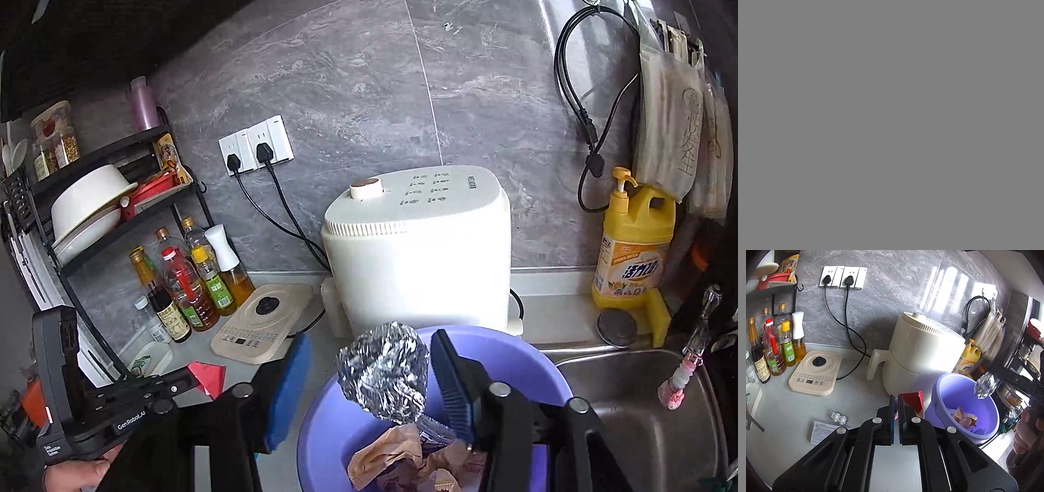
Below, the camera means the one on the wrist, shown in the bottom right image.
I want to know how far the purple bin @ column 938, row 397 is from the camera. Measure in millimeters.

about 194 millimeters

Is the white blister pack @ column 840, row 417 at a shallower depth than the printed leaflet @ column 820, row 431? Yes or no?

no

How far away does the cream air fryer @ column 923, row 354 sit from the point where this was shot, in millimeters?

about 262 millimeters

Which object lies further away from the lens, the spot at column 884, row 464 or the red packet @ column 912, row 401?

the spot at column 884, row 464

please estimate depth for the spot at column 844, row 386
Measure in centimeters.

about 35.2 centimeters

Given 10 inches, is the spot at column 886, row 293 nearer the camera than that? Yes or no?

no

